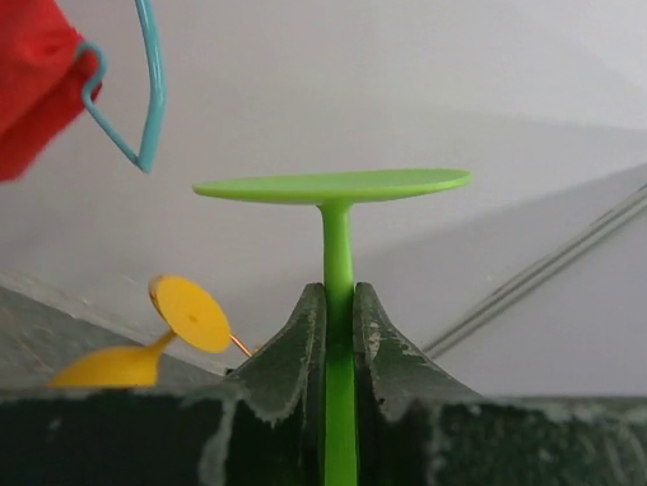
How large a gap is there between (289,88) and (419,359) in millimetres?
527

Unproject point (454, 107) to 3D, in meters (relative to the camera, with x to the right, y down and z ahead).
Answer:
(0.174, -0.179, 0.647)

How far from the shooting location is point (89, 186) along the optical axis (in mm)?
592

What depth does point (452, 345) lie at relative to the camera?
1.00 metres

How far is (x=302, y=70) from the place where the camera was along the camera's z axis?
564 millimetres

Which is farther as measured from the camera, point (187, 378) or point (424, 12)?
point (187, 378)

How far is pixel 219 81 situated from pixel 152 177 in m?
0.15

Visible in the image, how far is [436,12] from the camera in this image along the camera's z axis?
0.56 m

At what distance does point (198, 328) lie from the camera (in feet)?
1.29

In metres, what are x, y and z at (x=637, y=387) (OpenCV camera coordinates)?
(0.504, 0.231, 0.772)

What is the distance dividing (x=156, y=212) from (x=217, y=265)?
124 millimetres

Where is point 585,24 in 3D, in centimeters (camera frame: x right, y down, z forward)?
(34.0, -28.3, 61.7)

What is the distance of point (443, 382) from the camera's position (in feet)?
0.26

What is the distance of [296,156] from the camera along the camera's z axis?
63.4 cm

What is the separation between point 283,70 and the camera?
0.56 meters

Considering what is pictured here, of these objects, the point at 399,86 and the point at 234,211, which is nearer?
the point at 399,86

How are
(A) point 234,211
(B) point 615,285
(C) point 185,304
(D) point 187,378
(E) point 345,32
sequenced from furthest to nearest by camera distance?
(B) point 615,285
(D) point 187,378
(A) point 234,211
(E) point 345,32
(C) point 185,304

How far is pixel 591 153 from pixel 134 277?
72.5cm

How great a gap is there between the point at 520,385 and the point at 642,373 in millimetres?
200

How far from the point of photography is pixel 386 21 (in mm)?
550

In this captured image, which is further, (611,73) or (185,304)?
(611,73)

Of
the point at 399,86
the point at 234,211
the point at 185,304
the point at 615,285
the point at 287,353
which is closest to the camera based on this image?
the point at 287,353

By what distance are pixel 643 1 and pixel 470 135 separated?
27.9 centimetres
